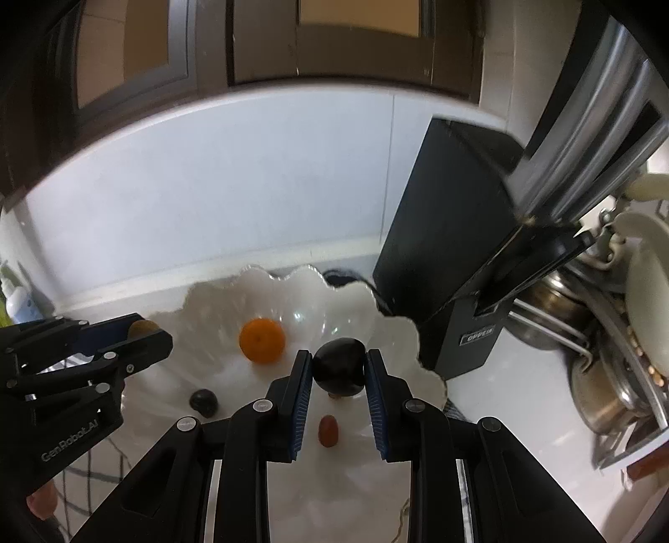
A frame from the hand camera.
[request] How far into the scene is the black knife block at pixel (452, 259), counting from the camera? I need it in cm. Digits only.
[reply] 16.3
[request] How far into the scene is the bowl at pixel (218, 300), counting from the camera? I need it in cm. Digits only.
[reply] 25.3
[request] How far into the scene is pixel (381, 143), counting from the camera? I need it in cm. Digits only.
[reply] 25.3
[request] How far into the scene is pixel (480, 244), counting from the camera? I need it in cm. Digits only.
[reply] 13.2
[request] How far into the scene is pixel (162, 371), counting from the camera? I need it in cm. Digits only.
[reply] 20.7
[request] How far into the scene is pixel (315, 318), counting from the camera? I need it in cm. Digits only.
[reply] 26.4
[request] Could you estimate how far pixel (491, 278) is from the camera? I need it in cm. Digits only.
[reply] 14.9
